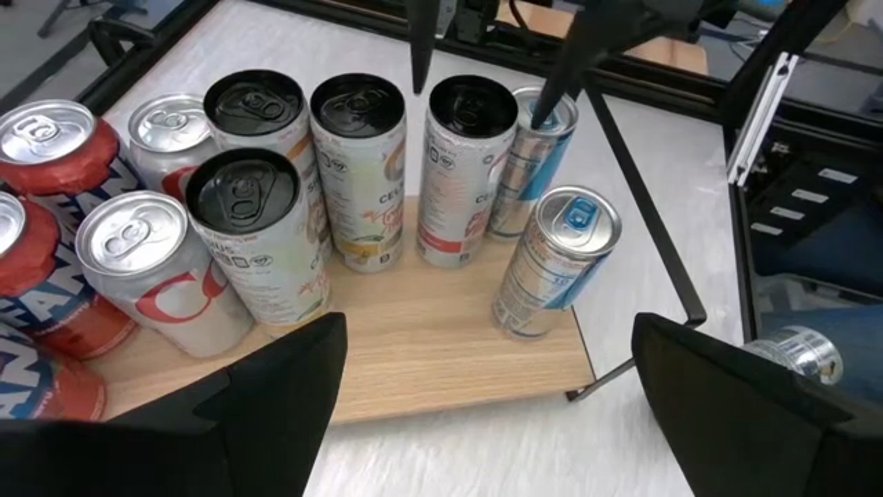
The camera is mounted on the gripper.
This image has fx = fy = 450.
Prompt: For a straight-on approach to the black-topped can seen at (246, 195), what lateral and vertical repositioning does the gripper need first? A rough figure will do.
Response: left: 0.11 metres; up: 0.01 metres

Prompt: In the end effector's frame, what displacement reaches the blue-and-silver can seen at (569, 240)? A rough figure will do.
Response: right: 0.06 metres; down: 0.03 metres; forward: 0.15 metres

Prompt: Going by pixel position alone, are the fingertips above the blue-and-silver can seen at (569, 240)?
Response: no

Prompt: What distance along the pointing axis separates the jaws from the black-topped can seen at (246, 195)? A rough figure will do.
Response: 0.12 metres

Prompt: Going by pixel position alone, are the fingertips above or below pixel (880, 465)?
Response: above

